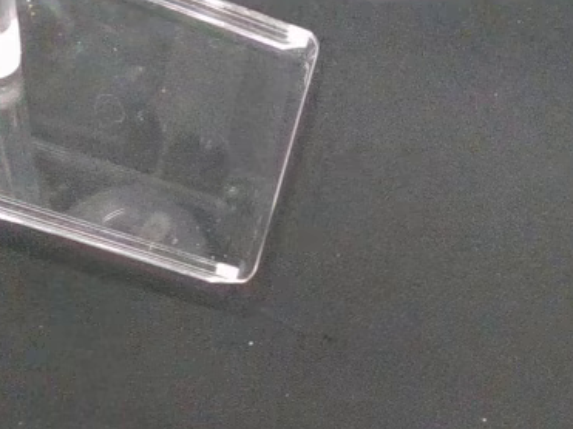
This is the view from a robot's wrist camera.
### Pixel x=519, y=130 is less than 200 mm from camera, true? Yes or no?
no

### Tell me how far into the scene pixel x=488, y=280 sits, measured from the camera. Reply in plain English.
Pixel x=488, y=280 sits about 332 mm away.

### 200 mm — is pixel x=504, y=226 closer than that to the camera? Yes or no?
no

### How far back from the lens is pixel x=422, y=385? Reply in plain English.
It's 316 mm away.

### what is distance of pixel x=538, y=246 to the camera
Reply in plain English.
I'd estimate 340 mm.

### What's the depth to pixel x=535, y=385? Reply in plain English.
It's 324 mm away.

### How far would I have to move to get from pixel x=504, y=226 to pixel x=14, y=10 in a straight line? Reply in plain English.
Around 180 mm, point to point.

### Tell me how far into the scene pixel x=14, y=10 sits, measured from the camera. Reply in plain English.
284 mm or so.

